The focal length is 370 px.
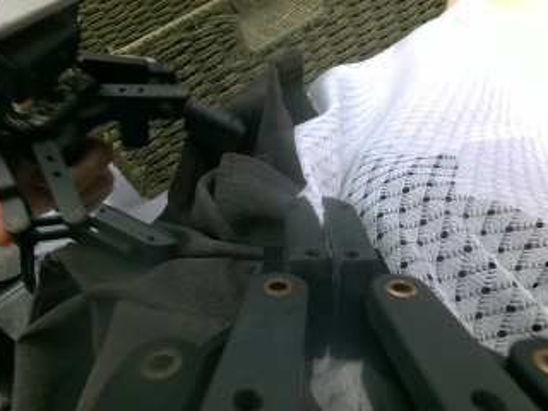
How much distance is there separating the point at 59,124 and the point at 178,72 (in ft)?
0.425

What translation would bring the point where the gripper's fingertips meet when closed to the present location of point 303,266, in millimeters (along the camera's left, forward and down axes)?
(5, -32, 7)

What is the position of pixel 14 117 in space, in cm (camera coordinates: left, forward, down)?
(12.4, 17.9, -4.2)

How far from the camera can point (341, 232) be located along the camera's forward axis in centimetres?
9.0

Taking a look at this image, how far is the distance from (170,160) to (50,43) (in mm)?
170

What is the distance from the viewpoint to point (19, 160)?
0.195 metres

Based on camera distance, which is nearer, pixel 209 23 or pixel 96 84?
pixel 96 84

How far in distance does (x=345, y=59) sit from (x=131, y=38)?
290 millimetres

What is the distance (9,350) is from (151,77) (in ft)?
1.408

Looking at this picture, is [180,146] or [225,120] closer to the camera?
[225,120]

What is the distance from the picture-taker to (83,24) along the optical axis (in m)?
0.451

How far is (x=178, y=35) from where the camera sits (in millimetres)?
283

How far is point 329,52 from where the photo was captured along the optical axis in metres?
0.350

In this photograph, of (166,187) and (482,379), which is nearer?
(482,379)

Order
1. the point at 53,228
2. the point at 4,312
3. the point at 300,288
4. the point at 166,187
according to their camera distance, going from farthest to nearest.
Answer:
the point at 4,312 > the point at 166,187 > the point at 53,228 > the point at 300,288

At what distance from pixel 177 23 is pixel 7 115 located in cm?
14.6

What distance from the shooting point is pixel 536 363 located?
0.053 metres

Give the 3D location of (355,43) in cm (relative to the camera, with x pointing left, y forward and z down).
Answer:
(-7.9, 35.7, -15.7)

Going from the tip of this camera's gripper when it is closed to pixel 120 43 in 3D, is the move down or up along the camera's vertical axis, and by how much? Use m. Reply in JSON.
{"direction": "up", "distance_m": 0.214}

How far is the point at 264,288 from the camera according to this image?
7.1cm

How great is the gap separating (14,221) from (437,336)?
18.1 centimetres

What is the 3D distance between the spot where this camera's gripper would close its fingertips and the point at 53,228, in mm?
132

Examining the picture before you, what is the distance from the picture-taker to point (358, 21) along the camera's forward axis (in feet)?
1.136

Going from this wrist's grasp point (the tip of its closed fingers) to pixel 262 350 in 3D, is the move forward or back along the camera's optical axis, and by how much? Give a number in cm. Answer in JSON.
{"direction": "back", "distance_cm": 5.7}

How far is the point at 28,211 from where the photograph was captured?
0.174m

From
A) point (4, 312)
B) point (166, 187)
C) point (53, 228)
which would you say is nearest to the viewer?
point (53, 228)

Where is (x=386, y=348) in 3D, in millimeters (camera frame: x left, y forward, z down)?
(-19, 61, 24)
